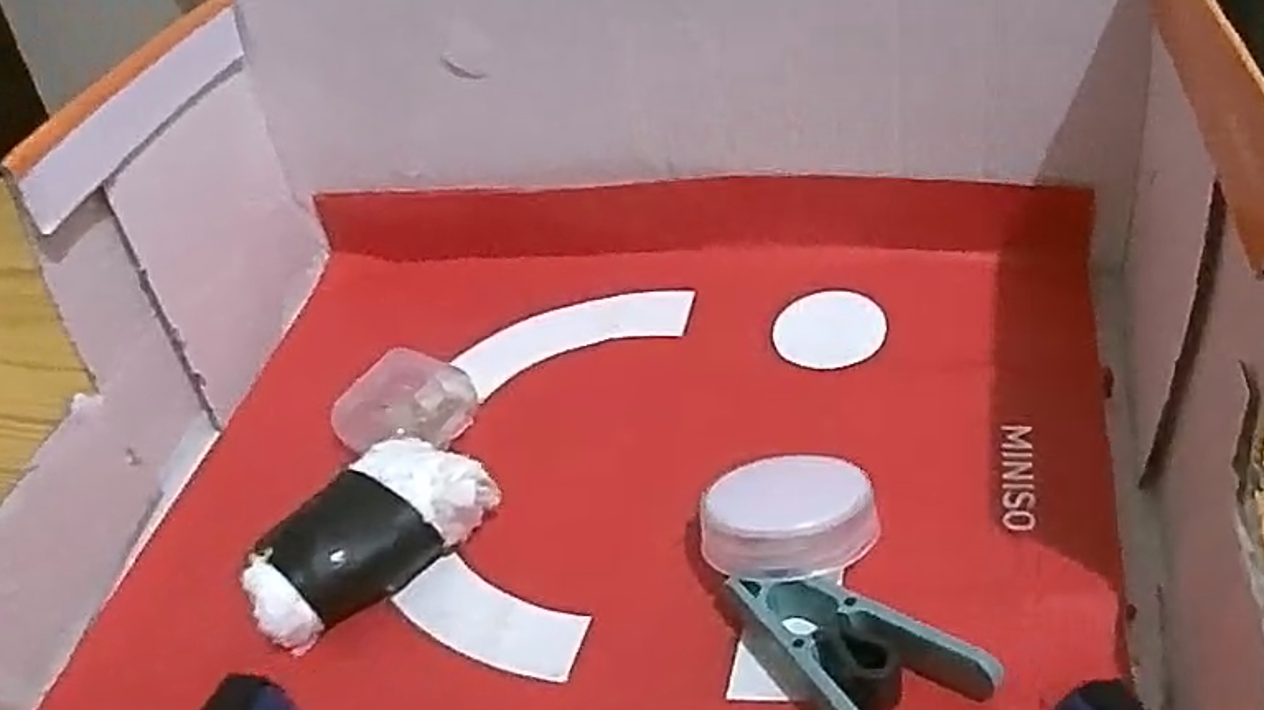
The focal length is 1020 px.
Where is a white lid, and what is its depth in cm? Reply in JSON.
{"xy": [790, 514], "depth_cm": 21.2}
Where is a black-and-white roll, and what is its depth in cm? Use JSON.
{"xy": [361, 546], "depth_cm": 22.9}
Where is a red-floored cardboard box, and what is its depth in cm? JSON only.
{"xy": [1213, 134], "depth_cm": 16.9}
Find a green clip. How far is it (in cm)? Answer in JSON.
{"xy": [930, 646], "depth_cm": 18.9}
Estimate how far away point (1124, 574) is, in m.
0.210
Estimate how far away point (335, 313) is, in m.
0.330
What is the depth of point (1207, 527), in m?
0.177
